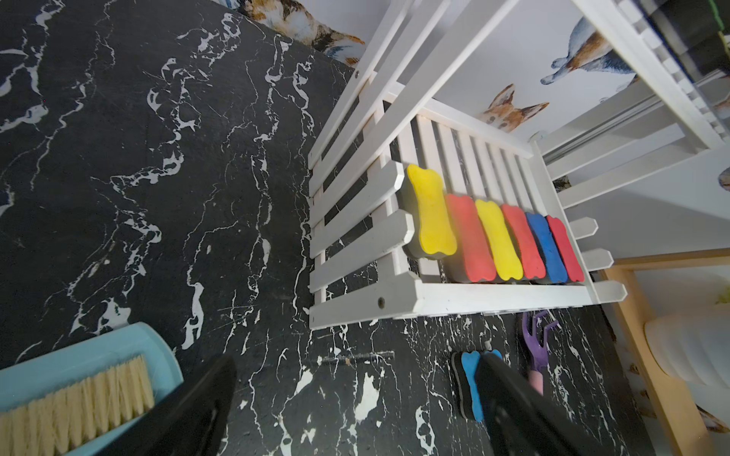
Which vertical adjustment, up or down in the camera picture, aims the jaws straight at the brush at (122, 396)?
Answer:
down
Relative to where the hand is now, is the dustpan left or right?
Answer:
left
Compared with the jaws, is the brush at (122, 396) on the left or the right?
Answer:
left
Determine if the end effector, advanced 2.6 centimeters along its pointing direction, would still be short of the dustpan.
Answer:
yes
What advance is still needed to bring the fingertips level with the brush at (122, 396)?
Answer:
~4.8 centimeters
